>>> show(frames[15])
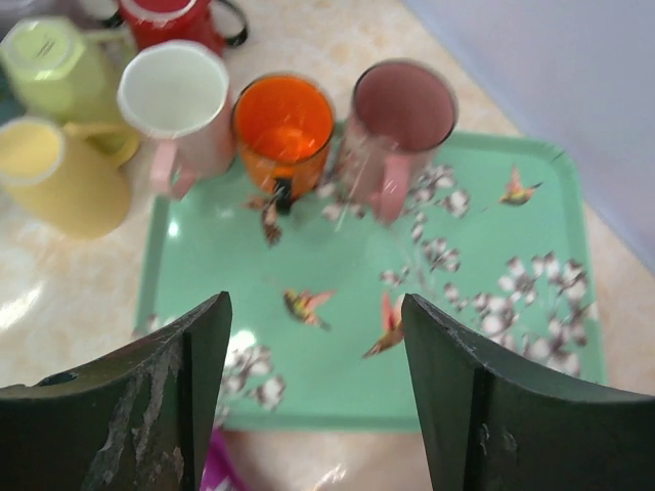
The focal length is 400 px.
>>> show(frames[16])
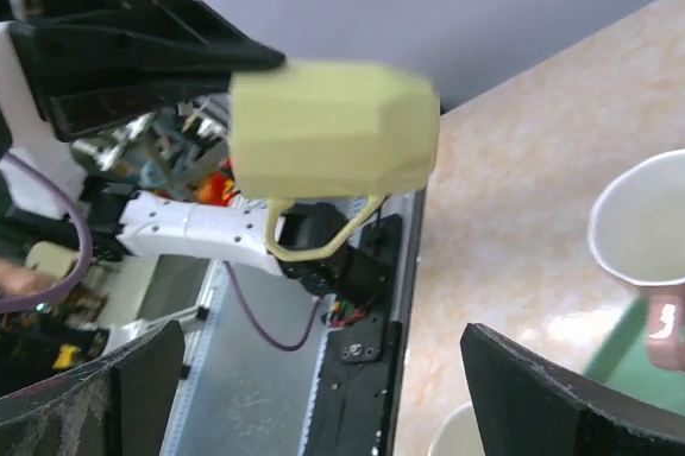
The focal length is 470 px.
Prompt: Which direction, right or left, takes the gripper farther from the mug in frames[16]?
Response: left

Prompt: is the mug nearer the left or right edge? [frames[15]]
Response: left

